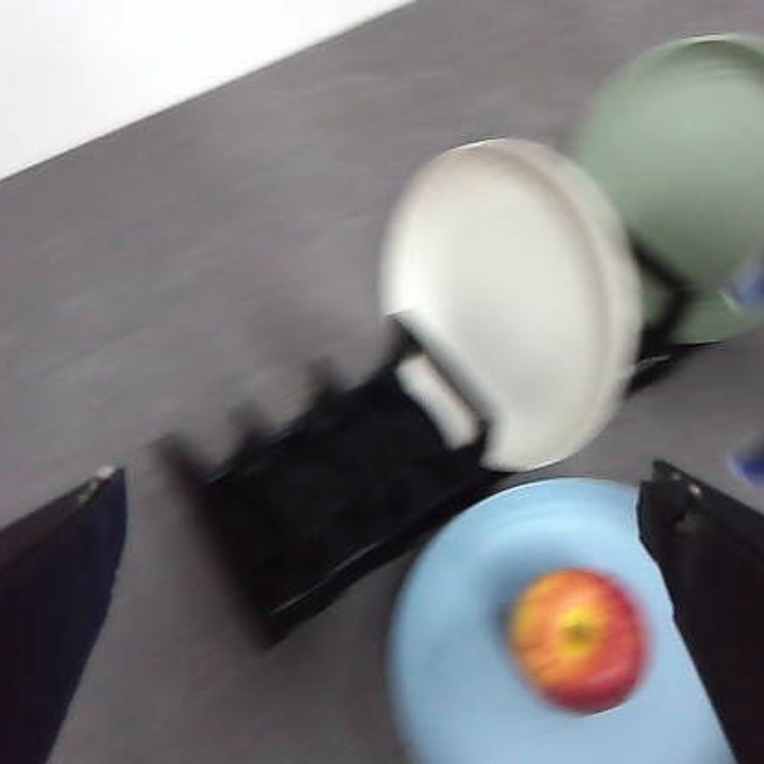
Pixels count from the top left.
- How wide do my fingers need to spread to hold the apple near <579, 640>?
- Roughly 67 mm
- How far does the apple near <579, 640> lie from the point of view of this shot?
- Roughly 430 mm
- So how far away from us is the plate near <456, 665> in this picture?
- Roughly 486 mm
